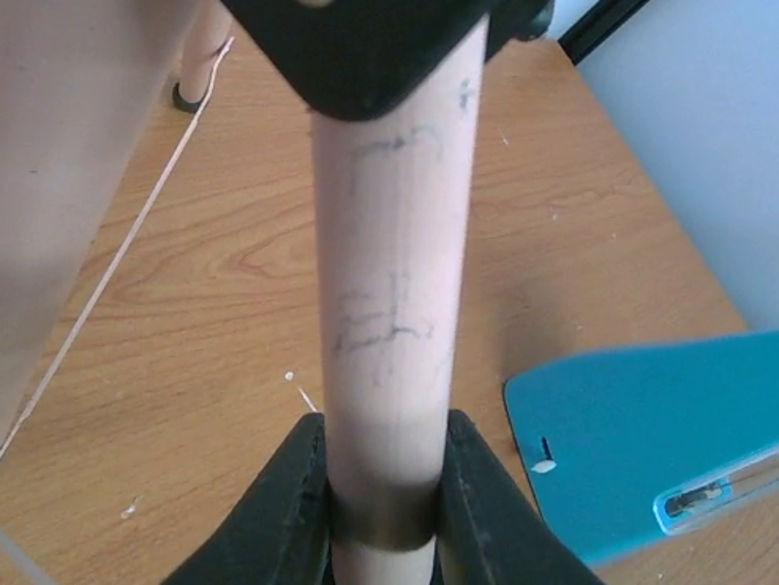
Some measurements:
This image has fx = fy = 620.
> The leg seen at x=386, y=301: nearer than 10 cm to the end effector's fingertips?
yes
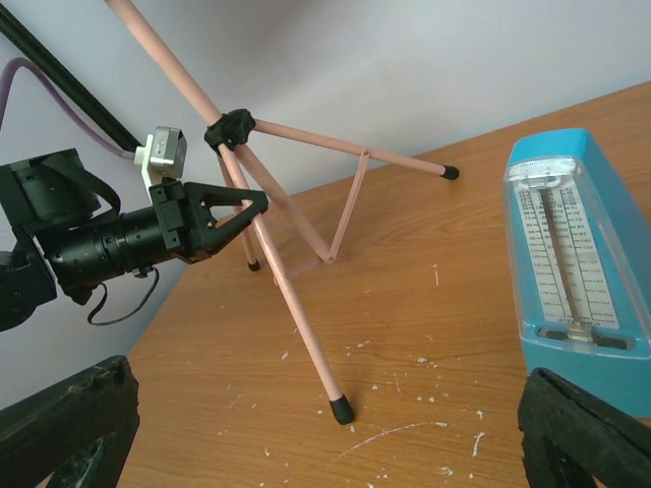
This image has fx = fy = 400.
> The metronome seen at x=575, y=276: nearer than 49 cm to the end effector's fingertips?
yes
